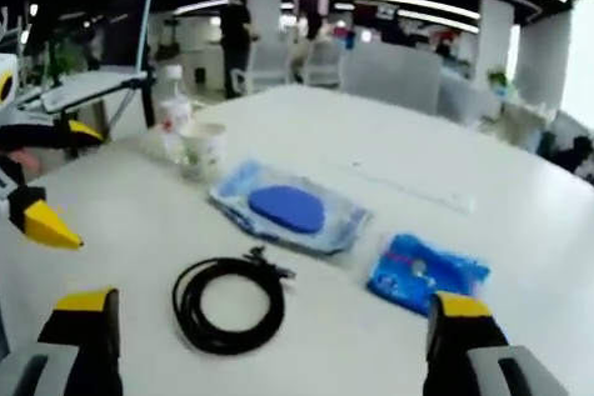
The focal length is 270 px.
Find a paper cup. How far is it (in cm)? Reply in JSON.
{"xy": [203, 139], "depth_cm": 38.1}
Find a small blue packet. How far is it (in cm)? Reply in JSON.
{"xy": [412, 270], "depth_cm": 24.9}
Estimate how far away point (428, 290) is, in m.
0.226
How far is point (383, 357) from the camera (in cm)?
17.9
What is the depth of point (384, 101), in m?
1.125
